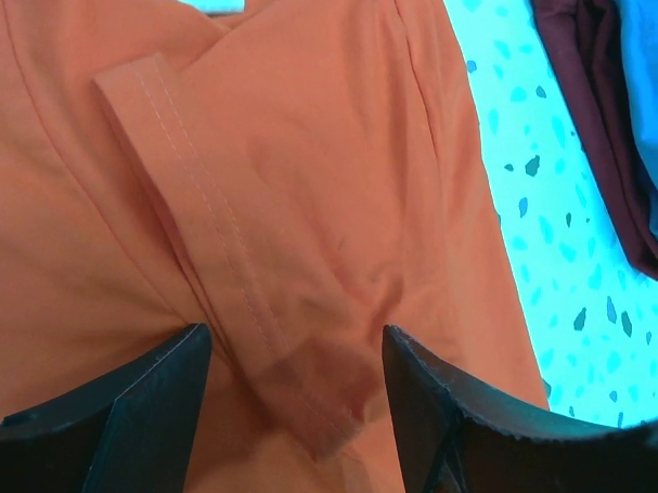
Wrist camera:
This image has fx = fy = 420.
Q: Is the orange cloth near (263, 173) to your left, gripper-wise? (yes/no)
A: Yes.
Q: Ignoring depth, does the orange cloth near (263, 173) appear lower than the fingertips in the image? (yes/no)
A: No.
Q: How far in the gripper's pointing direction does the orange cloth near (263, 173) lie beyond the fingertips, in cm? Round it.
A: 5 centimeters.
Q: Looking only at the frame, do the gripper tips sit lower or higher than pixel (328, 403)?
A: Higher.
